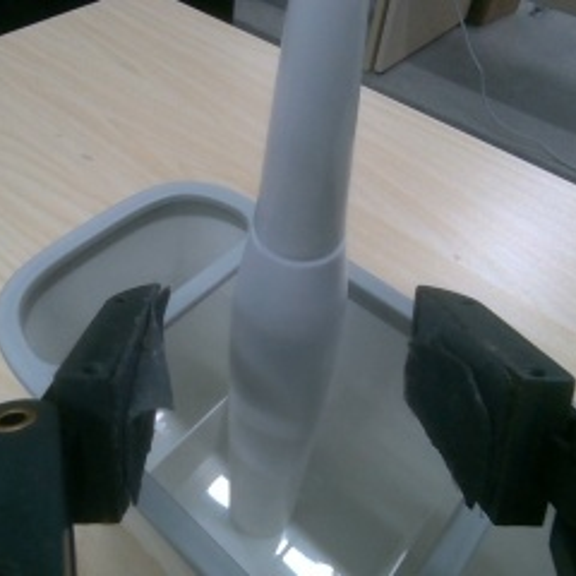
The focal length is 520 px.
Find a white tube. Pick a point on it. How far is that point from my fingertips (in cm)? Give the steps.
Where the fingertips would meet: at (280, 318), depth ≈ 11.2 cm
White tube: at (291, 279), depth ≈ 8.8 cm
Ahead = object depth − fingertip depth = 8.8 − 11.2 = -2.4 cm
Right of the fingertips ≈ 0.0 cm
Down from the fingertips ≈ -0.8 cm
Straight-line distance = √(ahead² + right² + down²) = √((-2.4)² + 0.0² + (-0.8)²) = 2.5 cm
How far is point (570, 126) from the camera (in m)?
1.55
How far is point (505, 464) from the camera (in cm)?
7.1
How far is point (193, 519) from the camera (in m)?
0.09
